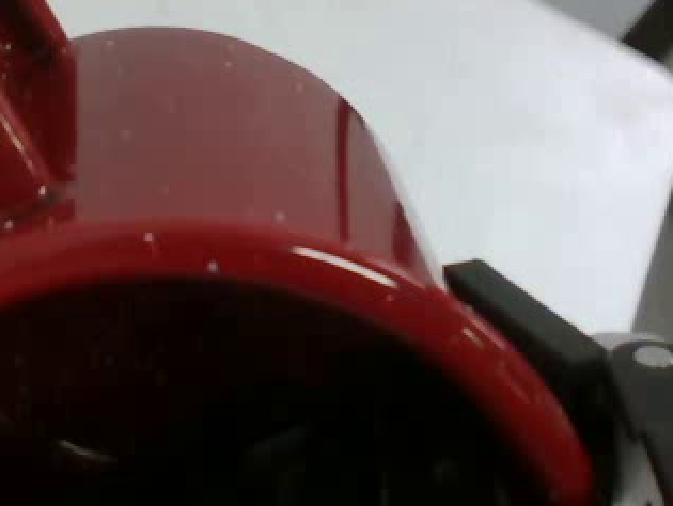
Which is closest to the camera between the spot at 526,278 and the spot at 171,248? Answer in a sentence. I'd say the spot at 171,248.
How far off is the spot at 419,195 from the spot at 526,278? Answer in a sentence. They're about 6.3 centimetres apart.
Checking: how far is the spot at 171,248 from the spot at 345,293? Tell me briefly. About 1.7 centimetres.
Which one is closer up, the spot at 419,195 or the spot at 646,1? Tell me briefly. Looks like the spot at 419,195.
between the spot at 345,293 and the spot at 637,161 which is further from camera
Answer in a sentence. That would be the spot at 637,161.
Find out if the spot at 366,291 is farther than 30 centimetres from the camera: No.
